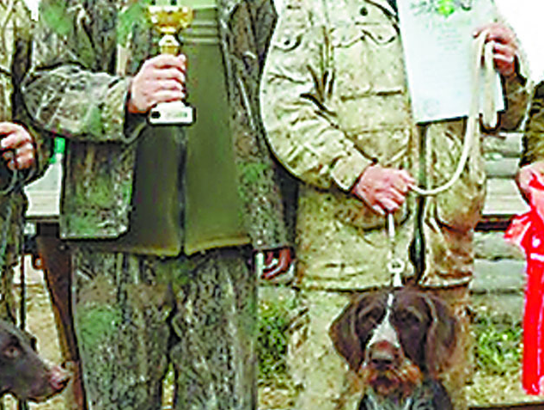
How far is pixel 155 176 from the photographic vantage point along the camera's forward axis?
380 centimetres

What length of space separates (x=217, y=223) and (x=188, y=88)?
41cm

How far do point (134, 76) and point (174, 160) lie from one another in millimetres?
282

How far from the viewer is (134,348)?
151 inches

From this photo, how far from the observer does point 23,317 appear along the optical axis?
4174mm

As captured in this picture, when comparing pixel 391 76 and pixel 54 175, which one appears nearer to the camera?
pixel 391 76

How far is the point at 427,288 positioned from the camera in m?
3.77

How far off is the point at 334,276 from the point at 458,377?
1.71 ft

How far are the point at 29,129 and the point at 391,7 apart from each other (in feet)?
3.79

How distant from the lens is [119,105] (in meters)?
3.60

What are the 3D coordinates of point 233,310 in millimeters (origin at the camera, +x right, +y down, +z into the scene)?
(-119, 326, 3880)

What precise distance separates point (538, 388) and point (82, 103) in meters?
1.66

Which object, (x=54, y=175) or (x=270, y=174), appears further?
(x=54, y=175)

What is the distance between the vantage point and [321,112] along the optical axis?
376cm

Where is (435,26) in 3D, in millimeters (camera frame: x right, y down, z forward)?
(485, -530, 3736)

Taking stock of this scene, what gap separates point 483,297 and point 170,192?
212 inches

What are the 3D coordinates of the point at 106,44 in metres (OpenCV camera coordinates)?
(-0.49, -0.48, 3.81)

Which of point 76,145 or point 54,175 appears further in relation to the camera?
point 54,175

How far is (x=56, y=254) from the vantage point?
4.68 m

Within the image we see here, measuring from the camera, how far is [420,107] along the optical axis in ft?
12.2

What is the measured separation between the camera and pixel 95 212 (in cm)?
373
